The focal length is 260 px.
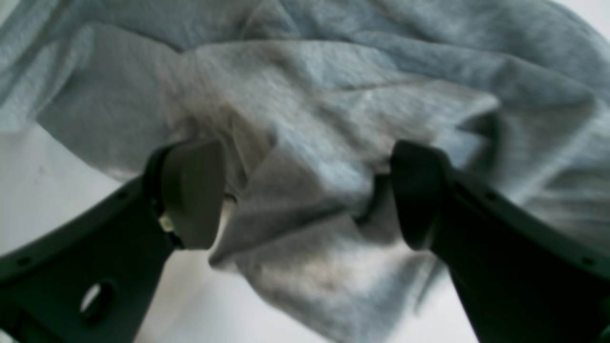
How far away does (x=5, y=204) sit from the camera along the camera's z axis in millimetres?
335
